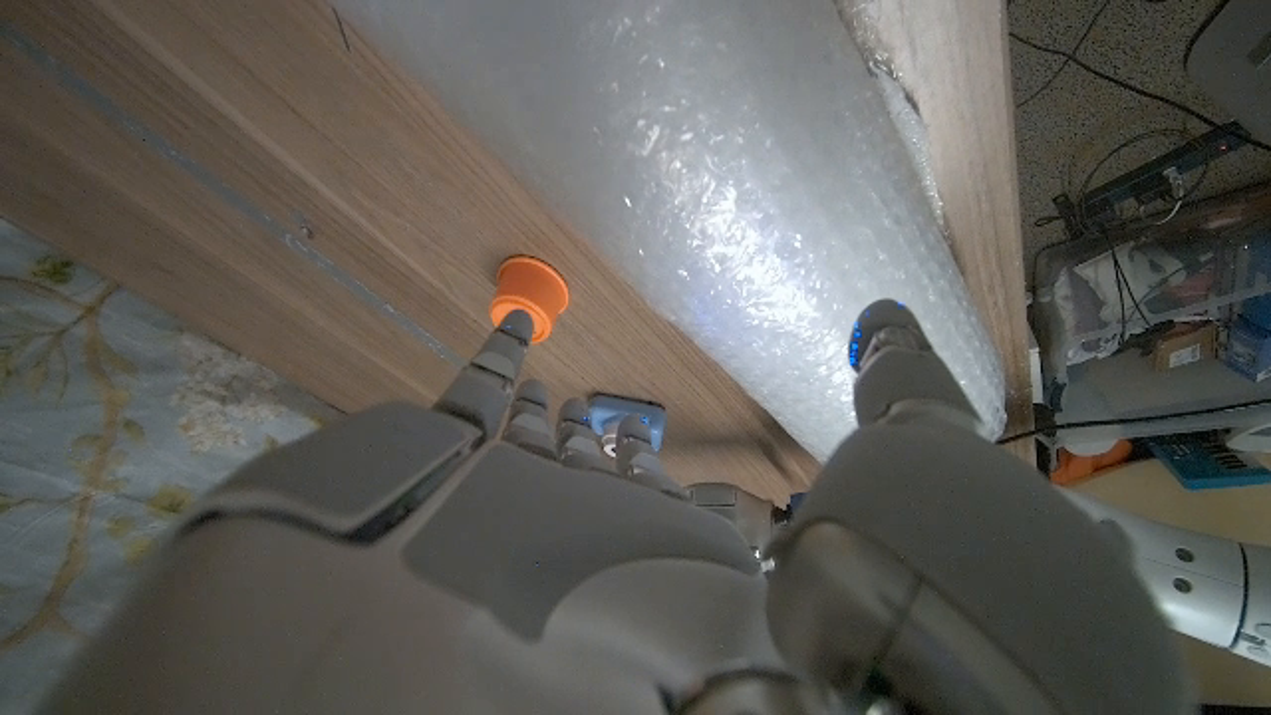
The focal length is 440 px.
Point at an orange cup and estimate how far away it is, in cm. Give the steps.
Location: (531, 290)
Edges: (497, 282), (561, 313)
Span in pixels = sqrt((561 - 497)^2 + (313 - 282)^2) = 71 px
Physical span: about 5.2 cm
Distance from the camera = focal length * physical span / span in pixels = 440 * 5.2 / 71 = 32.2 cm
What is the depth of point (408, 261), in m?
0.36
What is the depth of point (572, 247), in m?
0.33
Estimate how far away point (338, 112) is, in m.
0.27
